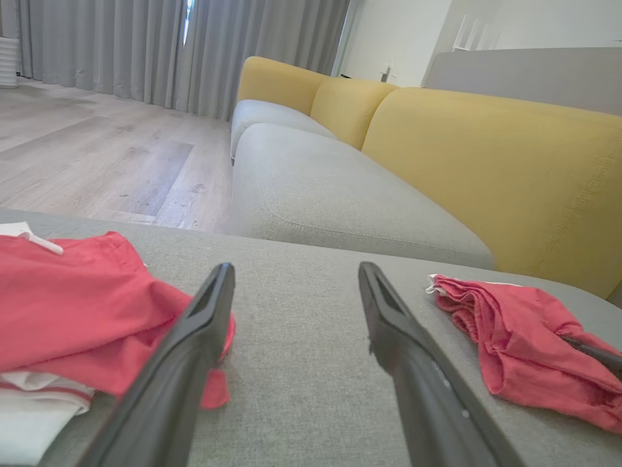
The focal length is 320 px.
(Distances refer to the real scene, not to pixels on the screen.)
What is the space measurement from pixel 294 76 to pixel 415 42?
0.99 meters

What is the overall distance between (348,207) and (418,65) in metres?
1.59

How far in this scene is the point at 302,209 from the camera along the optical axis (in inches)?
23.75

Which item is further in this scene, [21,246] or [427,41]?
[427,41]

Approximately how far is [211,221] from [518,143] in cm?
99.4

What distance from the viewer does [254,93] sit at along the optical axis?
2601mm

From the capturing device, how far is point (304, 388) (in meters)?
0.20

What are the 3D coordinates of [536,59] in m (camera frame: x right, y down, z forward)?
(0.793, -0.614, 1.144)

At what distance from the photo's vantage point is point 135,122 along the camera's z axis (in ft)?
7.57

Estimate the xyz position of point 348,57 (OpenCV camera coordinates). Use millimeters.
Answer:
(351, -1629, 2999)

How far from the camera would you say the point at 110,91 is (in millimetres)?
3053

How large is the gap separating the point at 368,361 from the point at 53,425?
7.45 inches

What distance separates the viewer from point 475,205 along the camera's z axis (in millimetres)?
868

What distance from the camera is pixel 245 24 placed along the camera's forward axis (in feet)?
10.13

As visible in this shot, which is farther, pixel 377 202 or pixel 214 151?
pixel 214 151

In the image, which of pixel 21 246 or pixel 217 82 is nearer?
pixel 21 246

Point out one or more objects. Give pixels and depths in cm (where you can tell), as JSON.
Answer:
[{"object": "yellow sofa", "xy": [495, 162], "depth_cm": 83.9}, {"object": "white tag", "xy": [19, 231]}, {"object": "red mesh garment", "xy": [10, 311]}]

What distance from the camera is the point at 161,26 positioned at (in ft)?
9.63
